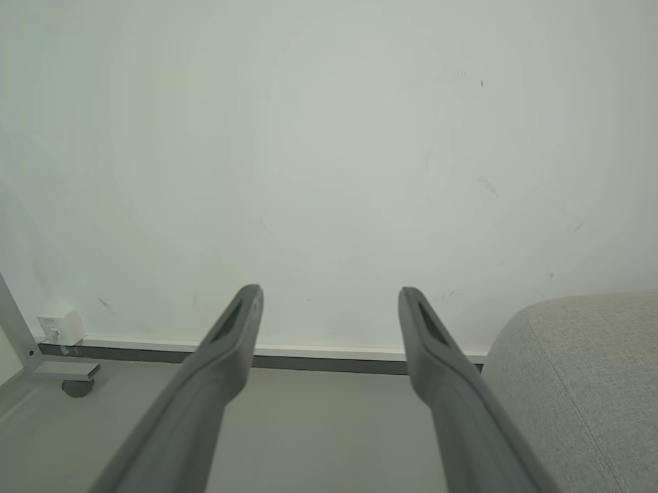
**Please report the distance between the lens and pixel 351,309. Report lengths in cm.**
73.9

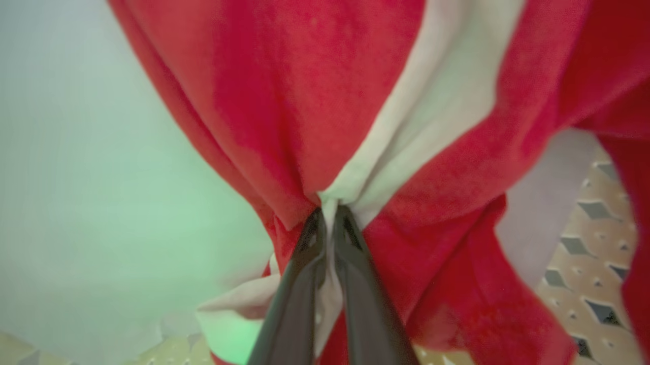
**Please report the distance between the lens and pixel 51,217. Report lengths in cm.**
10.6

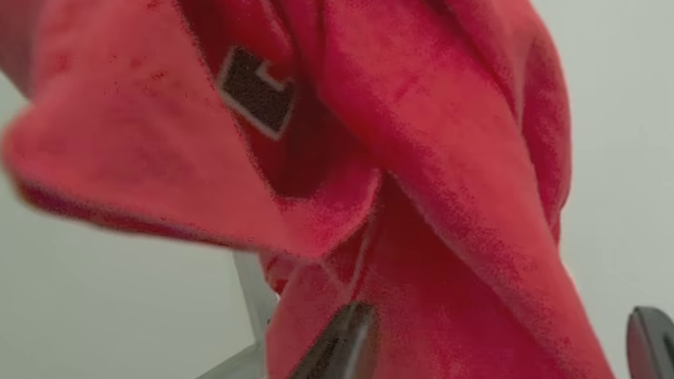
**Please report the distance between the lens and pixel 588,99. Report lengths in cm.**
65.3

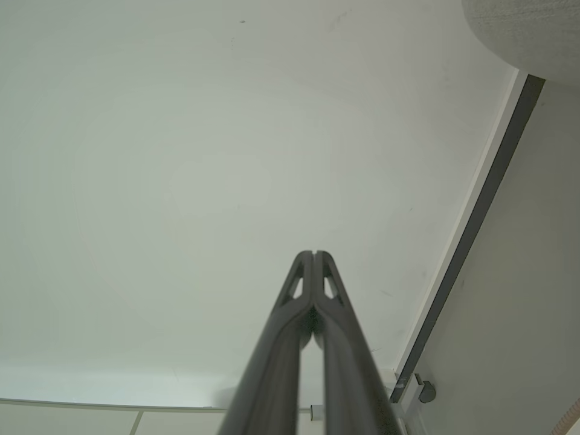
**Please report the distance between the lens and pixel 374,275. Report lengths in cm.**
79.0

